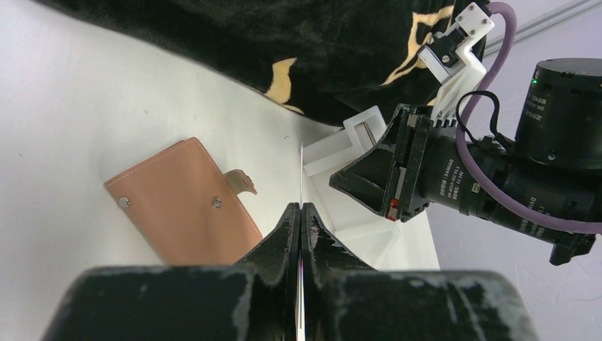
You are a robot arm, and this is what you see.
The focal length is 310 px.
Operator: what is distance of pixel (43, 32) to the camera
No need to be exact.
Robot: It's 186 mm away.
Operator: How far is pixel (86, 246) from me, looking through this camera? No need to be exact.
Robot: It's 170 mm away.
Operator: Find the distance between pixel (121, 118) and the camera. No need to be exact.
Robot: I'd say 209 mm.
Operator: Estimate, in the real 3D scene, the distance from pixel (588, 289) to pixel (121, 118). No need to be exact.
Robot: Somewhere around 818 mm.
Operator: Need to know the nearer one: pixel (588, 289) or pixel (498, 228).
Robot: Pixel (588, 289) is in front.
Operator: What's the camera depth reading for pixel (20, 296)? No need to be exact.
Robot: I'd estimate 143 mm.
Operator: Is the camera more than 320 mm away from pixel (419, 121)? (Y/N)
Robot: N
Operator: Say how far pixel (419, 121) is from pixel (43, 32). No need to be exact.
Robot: About 256 mm.
